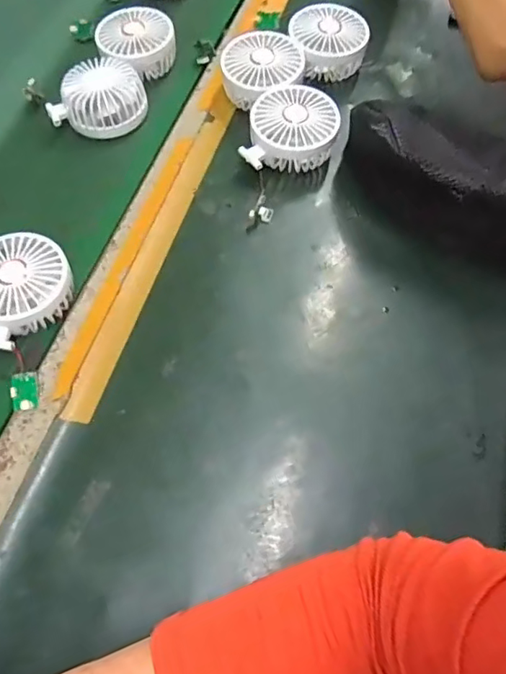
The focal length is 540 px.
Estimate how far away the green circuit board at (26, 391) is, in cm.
44.4
